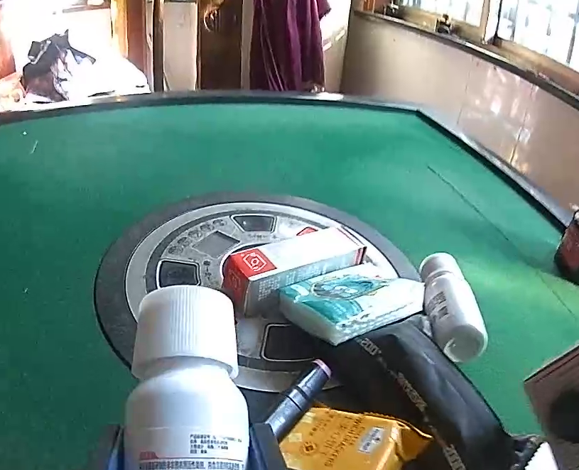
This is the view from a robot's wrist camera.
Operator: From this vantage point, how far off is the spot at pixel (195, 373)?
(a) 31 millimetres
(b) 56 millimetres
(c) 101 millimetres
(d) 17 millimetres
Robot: (c)
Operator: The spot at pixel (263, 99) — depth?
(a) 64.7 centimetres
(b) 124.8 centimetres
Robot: (a)
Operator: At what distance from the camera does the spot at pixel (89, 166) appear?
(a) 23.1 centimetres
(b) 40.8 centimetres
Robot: (b)
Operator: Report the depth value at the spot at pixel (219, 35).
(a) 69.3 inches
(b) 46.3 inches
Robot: (b)
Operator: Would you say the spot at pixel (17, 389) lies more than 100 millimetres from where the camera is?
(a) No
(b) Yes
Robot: (b)
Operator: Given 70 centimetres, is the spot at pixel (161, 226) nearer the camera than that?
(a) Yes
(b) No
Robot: (a)
